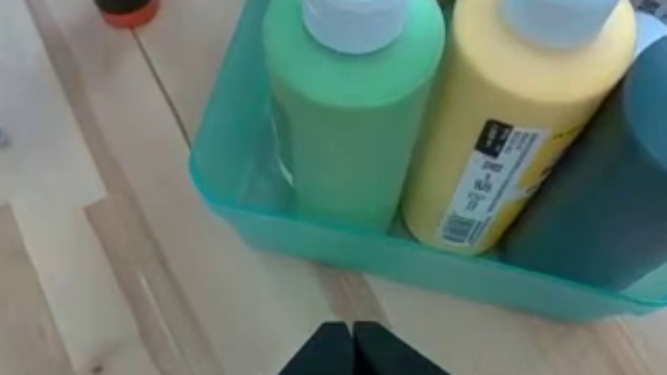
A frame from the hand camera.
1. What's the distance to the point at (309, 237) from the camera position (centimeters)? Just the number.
26.1
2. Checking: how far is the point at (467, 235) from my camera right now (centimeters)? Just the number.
26.2
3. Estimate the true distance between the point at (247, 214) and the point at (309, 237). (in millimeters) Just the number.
29
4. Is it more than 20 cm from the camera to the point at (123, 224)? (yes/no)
Yes.
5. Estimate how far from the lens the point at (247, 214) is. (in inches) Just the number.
9.7
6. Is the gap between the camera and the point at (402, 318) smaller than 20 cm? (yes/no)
No.
